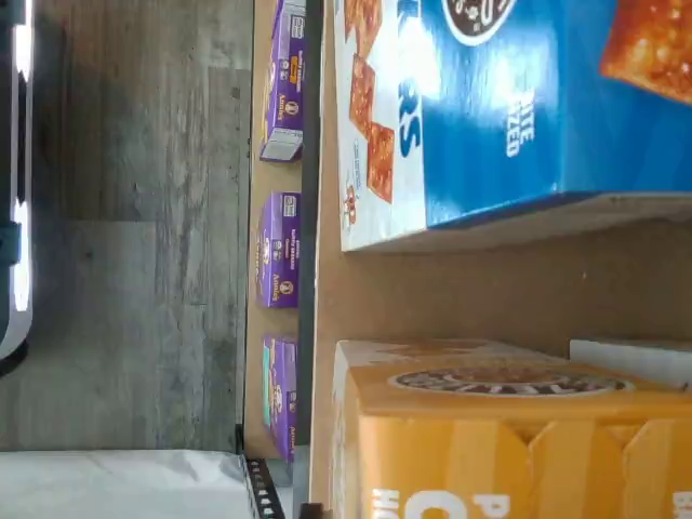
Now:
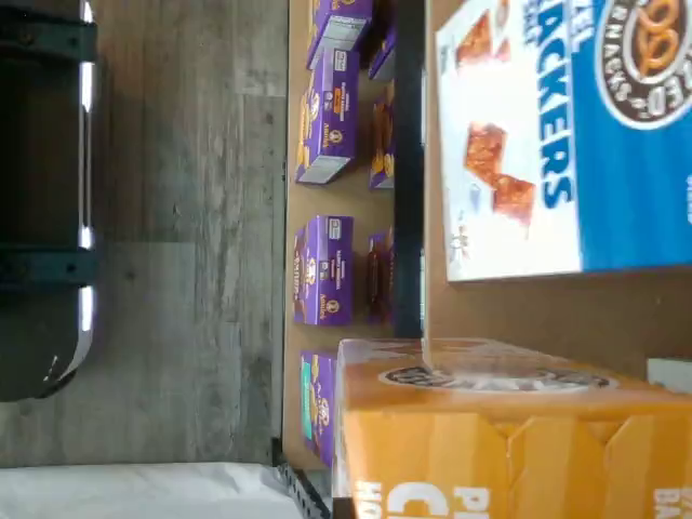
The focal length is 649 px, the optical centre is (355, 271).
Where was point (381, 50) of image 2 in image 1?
hidden
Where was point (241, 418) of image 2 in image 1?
[204, 404]
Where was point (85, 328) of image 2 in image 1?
[21, 307]
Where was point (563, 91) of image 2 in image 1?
[416, 12]
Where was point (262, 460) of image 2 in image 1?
[224, 447]
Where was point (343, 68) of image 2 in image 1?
[300, 35]
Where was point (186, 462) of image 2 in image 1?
[146, 449]
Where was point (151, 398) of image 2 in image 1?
[110, 382]
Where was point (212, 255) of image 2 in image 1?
[174, 235]
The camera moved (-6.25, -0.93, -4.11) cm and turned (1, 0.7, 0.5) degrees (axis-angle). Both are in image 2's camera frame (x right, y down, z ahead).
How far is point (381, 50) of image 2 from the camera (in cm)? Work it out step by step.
Match in image 1: hidden, so can't triangulate
Depth ≈ 97.4 cm
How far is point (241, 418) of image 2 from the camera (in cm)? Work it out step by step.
Match in image 1: (204, 404)
Lens distortion: small
Corrected for the turn = (204, 404) rotated by (-1, -0.7, -0.5) degrees = (196, 418)
Shift in x = 196 - 241 = -45 px
Pixels from centre = 196 - 355 = -159 px
Depth = (focal length * move right - pixels from centre * move ahead) / shift = (649 * (-6.25) - (-159) * (-4.11)) / (-45) = (-4056.25 - 653.49) / (-45) = -4709.74 / (-45) = 104.7 cm
